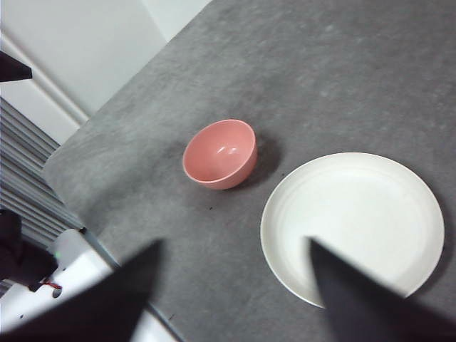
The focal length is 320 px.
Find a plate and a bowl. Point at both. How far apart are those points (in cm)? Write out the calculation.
Plate: at (353, 224), depth: about 39.7 cm
Bowl: at (219, 152), depth: about 54.3 cm
Offset in the image plane: about 19.7 cm
Depth offset = 54.3 - 39.7 = 14.6 cm
Straight-line distance = sqrt(offset in the image plane^2 + depth offset^2) = sqrt(19.7^2 + 14.6^2) = 24.5 cm
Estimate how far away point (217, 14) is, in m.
0.877
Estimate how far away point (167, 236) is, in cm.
50.3
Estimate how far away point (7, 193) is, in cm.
126.1
